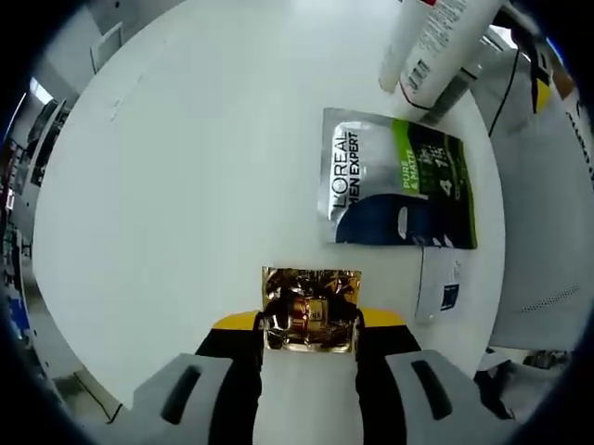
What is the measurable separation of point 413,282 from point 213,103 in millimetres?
244

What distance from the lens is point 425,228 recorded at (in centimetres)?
13.3

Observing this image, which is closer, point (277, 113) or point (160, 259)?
point (160, 259)

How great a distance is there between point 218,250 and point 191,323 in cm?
6.6

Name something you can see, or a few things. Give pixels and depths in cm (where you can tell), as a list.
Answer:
- small gold foil packet [310,309]: 11.5 cm
- small white sachet [438,289]: 12.7 cm
- white tube [436,46]

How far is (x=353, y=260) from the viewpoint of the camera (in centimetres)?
13.2

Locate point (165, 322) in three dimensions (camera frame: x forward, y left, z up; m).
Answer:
(0.121, 0.116, -0.086)

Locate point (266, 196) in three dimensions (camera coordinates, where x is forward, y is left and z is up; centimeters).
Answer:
(14.0, 2.5, 1.9)

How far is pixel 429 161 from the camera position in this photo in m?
0.142

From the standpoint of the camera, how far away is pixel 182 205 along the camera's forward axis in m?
0.139

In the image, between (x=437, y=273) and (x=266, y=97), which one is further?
(x=266, y=97)

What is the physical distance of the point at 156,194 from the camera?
0.462 feet

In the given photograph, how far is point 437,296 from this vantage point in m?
0.126

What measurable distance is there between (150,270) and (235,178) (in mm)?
110

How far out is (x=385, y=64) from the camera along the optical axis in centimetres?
13.7

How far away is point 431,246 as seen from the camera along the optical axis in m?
0.131

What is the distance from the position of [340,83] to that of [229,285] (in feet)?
0.688
